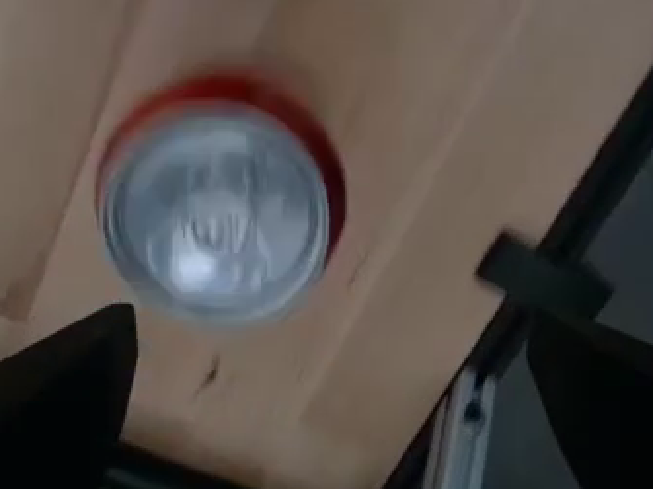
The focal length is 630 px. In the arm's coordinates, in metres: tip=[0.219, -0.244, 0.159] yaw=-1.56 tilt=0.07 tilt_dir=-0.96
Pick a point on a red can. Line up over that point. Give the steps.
Red can: at (219, 223)
Going straight down, the gripper lands at: (312, 252)
Offset right in the picture ≈ -0.022 m
Offset up in the picture ≈ 0.008 m
Picture right, in the arm's axes = (cos(yaw), sin(yaw)) = (cos(-1.56), sin(-1.56)) = (0.011, -1.000)
Picture up, in the arm's axes = (-sin(yaw), cos(yaw)) = (1.000, 0.011)
Move = offset right * picture right + offset up * picture up = -0.022 * (0.011, -1.000) + 0.008 * (1.000, 0.011) = (0.008, 0.022) m
New position = tip + move = (0.219, -0.244) + (0.008, 0.022) = (0.227, -0.222) m
Distance to move = sqrt(0.008^2 + 0.022^2) = 0.023 m
Lined up before moving (within 0.02 m)? 0.023 >= 0.02, so no
